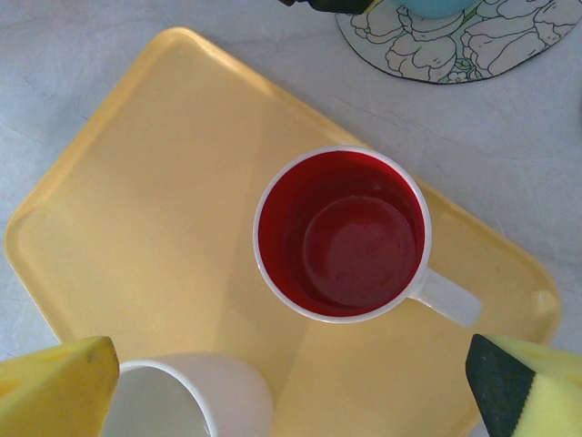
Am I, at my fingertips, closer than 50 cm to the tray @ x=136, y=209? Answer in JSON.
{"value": true}
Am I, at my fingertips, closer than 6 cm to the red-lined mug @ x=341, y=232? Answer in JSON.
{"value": false}
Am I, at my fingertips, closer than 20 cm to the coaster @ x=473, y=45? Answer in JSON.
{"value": false}
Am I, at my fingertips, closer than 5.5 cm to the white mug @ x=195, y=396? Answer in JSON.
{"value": false}
